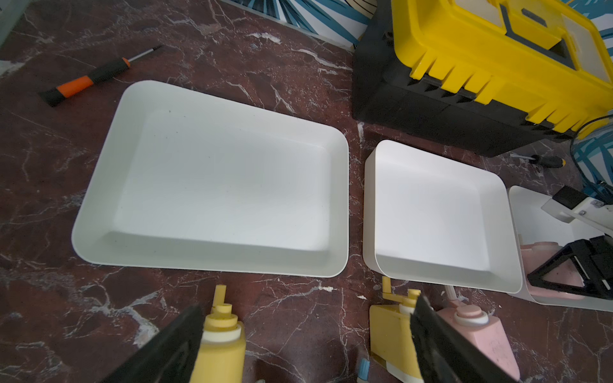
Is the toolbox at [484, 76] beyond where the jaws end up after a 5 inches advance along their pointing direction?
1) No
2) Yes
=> 2
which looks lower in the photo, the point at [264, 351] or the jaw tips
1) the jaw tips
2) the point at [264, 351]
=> 2
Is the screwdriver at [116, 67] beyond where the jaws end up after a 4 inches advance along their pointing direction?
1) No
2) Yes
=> 2
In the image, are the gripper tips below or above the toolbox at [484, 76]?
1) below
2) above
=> 1
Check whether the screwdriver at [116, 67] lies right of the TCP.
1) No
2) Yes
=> 1
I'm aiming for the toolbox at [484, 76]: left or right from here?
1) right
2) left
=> 1
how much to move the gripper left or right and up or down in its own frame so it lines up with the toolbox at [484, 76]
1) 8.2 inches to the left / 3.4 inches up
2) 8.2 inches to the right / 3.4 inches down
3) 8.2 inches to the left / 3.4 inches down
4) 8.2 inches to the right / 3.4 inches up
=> 4
